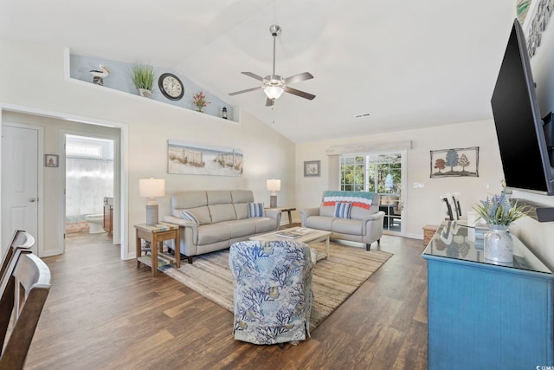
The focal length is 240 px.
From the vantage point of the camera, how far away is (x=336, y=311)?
2221 mm

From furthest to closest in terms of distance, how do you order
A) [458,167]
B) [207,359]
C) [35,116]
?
1. [458,167]
2. [35,116]
3. [207,359]

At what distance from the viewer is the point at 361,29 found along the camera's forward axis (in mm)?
2939

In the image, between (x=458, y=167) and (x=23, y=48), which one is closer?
(x=23, y=48)

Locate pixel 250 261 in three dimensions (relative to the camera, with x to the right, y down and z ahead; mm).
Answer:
(-187, 539, 1706)

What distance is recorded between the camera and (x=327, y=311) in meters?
2.20

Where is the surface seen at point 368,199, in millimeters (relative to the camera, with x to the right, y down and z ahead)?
(1756, 283, 4633)

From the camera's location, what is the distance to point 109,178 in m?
6.46

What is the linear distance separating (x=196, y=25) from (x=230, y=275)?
10.3 feet

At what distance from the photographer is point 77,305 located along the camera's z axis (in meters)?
2.27

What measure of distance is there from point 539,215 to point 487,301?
466mm

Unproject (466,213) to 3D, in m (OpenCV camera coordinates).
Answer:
(3.55, 0.54, 4.52)

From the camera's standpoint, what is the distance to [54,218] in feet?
12.5

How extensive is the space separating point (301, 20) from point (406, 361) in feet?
11.4

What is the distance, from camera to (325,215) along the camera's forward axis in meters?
5.02

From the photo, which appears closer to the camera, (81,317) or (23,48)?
(81,317)

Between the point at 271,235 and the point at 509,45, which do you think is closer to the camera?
the point at 509,45

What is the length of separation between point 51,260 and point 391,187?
6284mm

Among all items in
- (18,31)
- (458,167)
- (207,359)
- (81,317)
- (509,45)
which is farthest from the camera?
(458,167)

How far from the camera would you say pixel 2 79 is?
9.03 feet

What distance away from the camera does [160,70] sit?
4.26 m

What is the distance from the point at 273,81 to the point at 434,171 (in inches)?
154

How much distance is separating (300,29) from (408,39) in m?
1.32
